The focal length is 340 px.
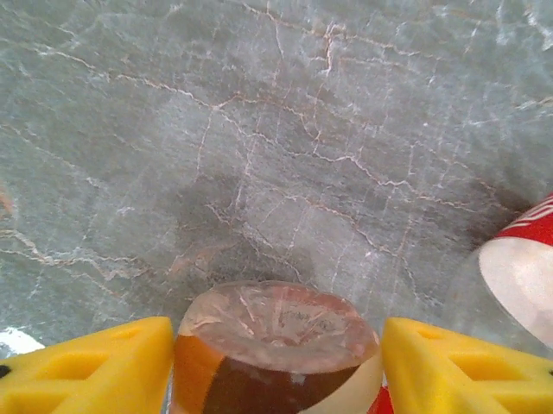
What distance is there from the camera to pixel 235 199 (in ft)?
0.44

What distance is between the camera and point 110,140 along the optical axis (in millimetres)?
125

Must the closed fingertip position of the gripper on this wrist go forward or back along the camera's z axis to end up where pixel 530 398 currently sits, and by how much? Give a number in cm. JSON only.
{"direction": "back", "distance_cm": 3.6}

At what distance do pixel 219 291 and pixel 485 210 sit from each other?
12.7 cm

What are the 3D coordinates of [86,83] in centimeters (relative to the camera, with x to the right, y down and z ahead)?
(-6.8, -4.6, 12.3)

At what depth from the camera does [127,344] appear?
2.88 inches

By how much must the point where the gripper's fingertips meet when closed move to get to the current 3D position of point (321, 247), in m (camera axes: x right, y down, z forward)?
(0.019, -0.018, 0.047)

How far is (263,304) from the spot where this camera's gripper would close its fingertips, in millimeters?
9

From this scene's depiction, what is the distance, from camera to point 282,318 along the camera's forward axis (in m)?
0.09

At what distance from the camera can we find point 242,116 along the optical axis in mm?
134

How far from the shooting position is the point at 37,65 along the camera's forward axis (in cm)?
12.0

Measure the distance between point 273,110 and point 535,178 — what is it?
0.13 m

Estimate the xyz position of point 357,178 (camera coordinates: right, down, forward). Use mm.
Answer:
(36, -13, 143)

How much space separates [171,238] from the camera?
129 mm

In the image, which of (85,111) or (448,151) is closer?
(85,111)

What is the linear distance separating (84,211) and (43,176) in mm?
19

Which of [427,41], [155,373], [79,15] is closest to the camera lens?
[155,373]

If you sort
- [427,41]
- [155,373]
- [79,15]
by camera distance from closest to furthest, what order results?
1. [155,373]
2. [79,15]
3. [427,41]

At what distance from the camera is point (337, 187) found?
0.463ft

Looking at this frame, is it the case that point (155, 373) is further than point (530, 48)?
No

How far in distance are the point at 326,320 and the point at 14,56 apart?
0.14 m

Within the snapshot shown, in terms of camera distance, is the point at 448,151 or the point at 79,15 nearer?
the point at 79,15

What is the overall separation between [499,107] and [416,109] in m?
0.04

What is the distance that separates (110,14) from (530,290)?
17.8cm

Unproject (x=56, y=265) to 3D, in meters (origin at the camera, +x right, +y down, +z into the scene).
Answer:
(-0.078, 0.021, 0.122)

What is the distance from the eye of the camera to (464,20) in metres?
0.15

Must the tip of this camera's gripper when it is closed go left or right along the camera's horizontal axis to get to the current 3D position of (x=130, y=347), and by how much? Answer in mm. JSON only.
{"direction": "left", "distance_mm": 31}
